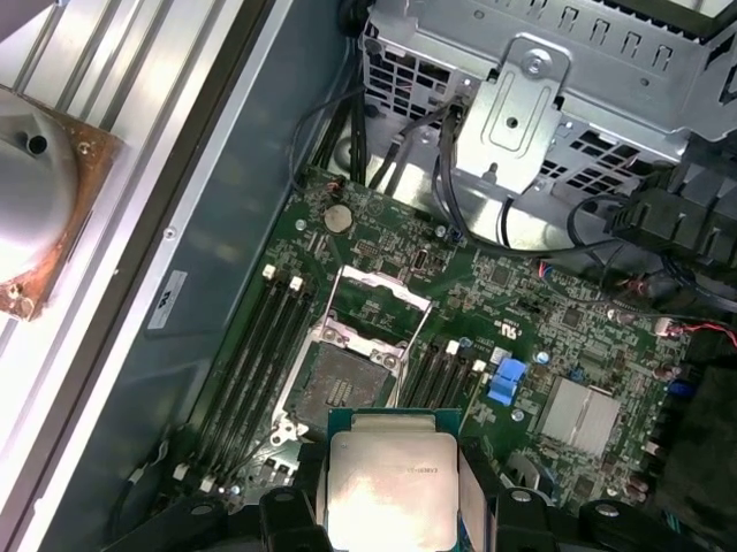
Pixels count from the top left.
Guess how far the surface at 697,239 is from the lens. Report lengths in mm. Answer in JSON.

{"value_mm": 253}

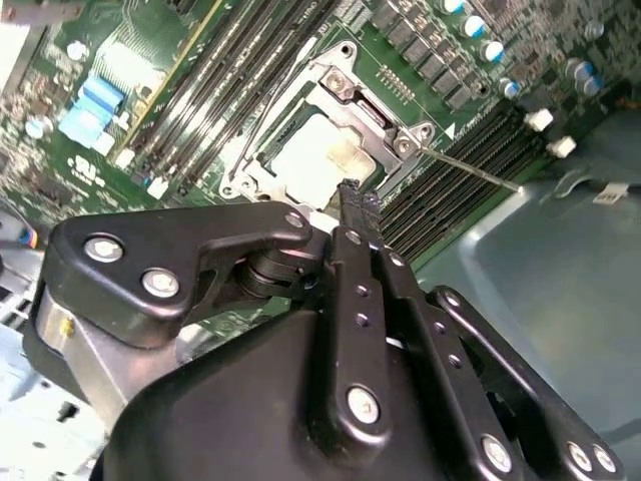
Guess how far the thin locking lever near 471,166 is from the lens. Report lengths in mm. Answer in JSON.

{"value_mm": 209}

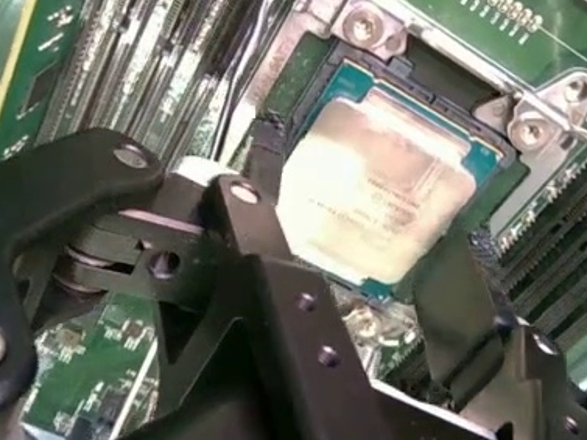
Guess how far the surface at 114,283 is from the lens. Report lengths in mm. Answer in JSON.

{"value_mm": 101}

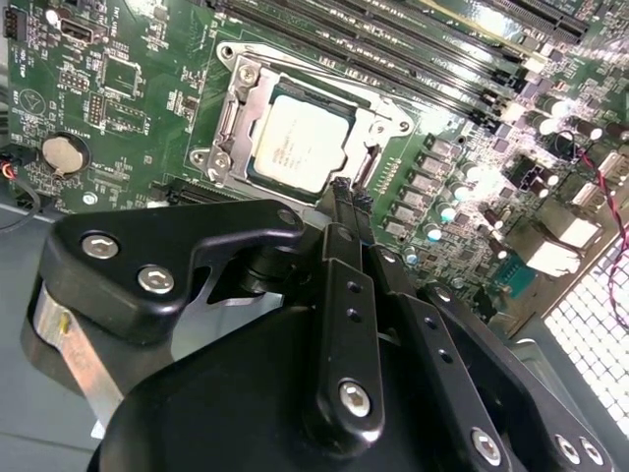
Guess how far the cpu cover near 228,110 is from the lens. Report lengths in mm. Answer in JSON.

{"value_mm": 191}

